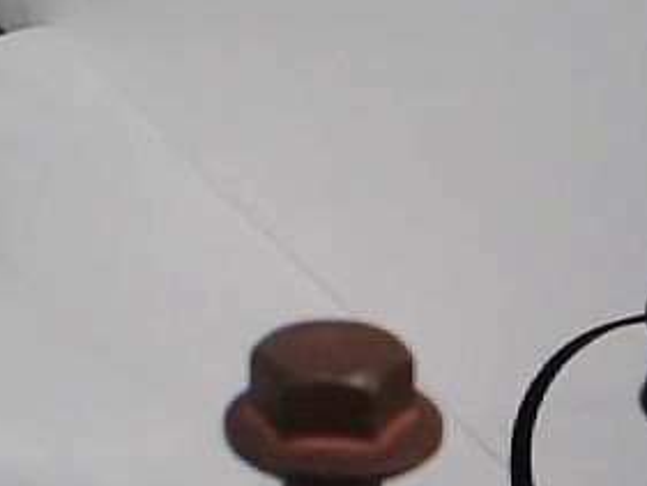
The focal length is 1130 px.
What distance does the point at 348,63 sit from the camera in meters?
0.72

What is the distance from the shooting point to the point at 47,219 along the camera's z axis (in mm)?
589

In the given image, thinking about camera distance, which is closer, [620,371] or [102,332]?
[102,332]

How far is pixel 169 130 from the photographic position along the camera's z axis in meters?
0.77

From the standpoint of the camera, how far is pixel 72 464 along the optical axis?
446mm

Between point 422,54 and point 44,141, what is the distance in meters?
0.23

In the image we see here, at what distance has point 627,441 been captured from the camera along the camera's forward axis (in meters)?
0.71

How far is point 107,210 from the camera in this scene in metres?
0.64

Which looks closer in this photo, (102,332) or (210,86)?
(102,332)

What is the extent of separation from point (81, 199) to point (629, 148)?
31.8 centimetres

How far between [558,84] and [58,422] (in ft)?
1.21

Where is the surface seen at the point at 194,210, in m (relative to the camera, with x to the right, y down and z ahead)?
(-0.082, -0.020, 0.725)

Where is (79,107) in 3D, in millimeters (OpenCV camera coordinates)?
(-156, -86, 730)

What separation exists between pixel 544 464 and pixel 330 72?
287mm

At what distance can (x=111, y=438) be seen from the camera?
477 millimetres

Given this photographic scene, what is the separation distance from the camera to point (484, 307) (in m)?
0.72

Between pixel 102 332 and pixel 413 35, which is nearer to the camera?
pixel 102 332

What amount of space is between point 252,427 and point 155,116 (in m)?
0.68

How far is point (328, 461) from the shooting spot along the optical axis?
3.83 inches

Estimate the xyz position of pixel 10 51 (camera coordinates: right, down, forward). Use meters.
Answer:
(-0.198, -0.120, 0.725)

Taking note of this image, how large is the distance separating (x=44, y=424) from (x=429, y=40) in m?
0.36
